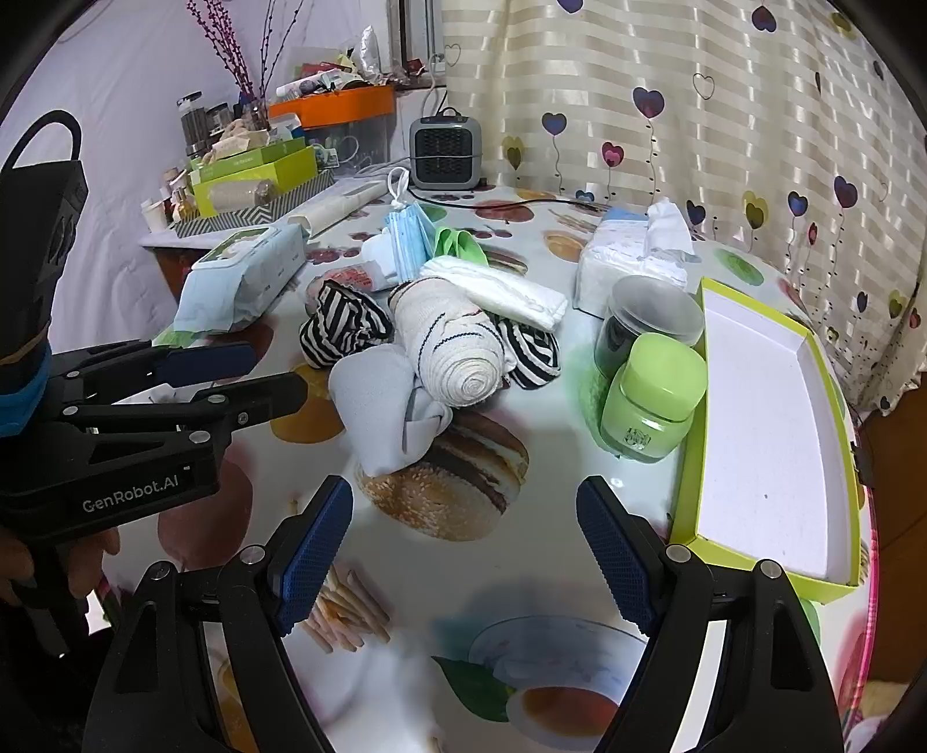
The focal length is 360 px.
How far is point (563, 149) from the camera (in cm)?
53.7
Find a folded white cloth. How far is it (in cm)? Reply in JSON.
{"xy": [497, 284], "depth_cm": 22.0}
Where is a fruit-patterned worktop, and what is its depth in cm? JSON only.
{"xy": [521, 585], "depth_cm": 15.2}
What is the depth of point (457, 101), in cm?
51.6
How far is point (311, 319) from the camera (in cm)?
23.8
